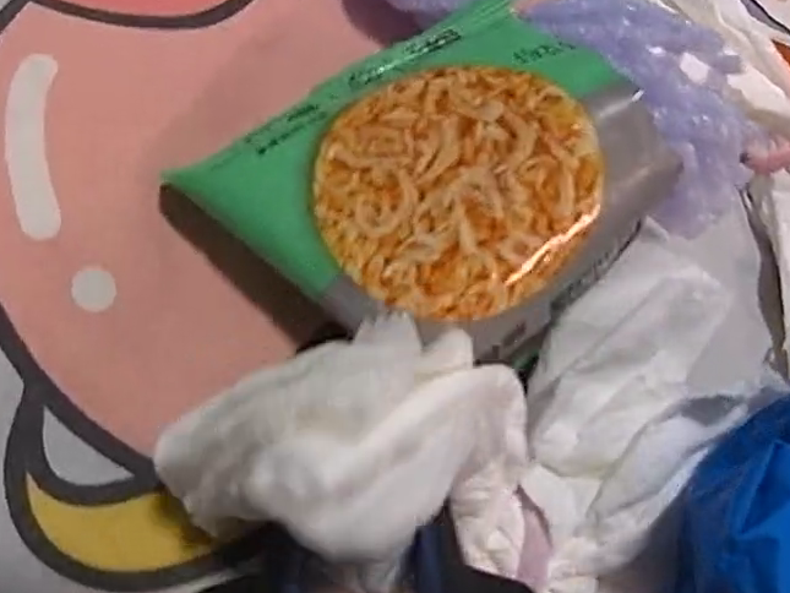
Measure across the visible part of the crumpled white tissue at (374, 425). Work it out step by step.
Actual span: about 4.2 cm
Endpoints: (265, 521), (470, 341)
Apparent span = sqrt((470 - 265)^2 + (521 - 341)^2) = 273 px
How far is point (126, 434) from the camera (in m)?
0.125
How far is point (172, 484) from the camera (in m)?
0.121
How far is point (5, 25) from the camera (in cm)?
14.0
